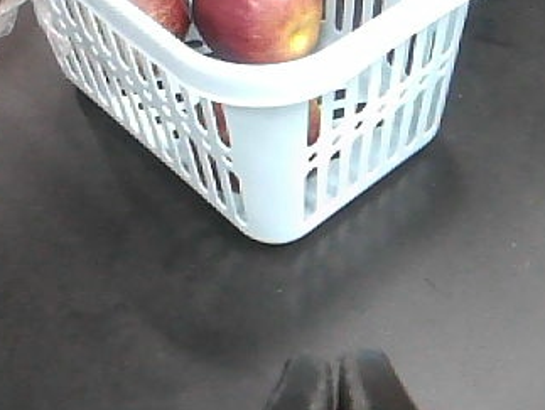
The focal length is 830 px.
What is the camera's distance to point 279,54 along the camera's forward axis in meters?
0.522

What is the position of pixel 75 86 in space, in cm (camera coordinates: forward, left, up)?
(55.9, 12.9, 7.7)

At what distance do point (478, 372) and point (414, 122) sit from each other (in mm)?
149

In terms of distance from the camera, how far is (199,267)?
0.460 m

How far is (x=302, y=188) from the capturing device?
42.5 centimetres

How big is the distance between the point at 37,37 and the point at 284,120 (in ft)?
0.928

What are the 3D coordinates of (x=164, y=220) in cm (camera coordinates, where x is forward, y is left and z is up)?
(48.2, 6.2, -0.9)

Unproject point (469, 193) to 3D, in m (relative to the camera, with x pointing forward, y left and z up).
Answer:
(0.486, -0.116, 0.006)

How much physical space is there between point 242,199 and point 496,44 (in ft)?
0.786

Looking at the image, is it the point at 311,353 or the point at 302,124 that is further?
the point at 311,353

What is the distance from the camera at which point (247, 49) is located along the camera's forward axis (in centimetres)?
51.9

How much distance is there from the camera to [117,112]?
20.12 inches

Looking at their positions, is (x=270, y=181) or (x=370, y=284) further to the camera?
(x=370, y=284)

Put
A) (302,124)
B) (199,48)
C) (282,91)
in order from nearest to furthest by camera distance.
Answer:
(282,91) → (302,124) → (199,48)

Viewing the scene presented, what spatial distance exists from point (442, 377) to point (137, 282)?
16.9cm

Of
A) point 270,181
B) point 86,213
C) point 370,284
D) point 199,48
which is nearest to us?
point 270,181

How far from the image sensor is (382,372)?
0.346ft

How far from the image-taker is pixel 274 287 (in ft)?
1.473

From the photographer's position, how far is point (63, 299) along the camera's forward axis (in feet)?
1.477

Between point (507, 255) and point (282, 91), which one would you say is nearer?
point (282, 91)

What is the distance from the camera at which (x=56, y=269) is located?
463 mm

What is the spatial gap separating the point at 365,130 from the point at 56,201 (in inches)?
7.39

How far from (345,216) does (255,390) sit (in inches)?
4.68
